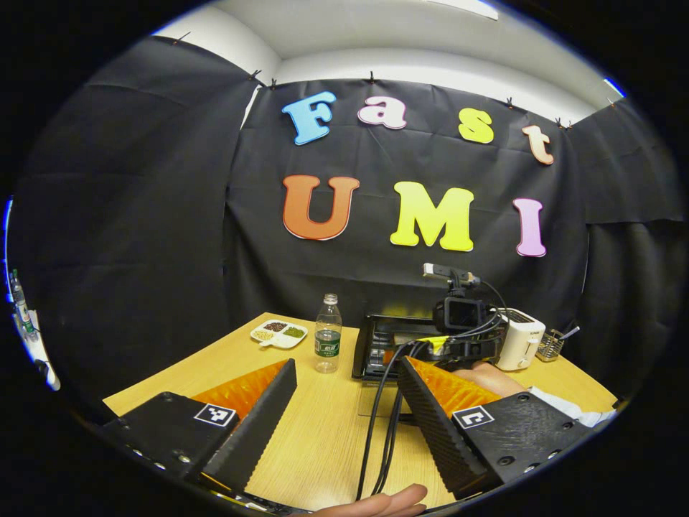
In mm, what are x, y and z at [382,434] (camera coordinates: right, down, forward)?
(60, 339, 277)

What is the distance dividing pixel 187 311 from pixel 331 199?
0.749m

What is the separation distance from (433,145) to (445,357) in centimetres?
92.6

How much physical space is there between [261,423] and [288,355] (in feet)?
1.695

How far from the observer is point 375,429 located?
0.292 m

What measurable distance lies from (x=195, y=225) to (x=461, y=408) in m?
0.901

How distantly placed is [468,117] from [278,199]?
974 mm

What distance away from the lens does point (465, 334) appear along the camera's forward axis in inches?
10.18

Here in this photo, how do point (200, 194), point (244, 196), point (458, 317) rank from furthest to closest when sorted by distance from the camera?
point (244, 196) > point (200, 194) > point (458, 317)

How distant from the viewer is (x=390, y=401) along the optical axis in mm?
375

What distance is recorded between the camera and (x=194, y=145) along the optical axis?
61.2 centimetres

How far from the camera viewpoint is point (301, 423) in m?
0.294

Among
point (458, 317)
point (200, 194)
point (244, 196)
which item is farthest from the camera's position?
point (244, 196)

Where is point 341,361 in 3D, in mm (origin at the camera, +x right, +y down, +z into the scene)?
(-10, 299, 534)

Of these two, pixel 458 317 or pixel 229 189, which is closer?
pixel 458 317

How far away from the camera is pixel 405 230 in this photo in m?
0.846

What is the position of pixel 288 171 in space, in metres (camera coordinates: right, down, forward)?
(-0.242, -0.418, 0.894)

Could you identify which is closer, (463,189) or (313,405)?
(313,405)

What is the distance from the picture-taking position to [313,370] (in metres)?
0.479

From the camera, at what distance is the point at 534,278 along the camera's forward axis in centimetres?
72.7

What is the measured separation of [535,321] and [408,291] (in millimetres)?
482

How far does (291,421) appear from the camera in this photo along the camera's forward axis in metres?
0.294
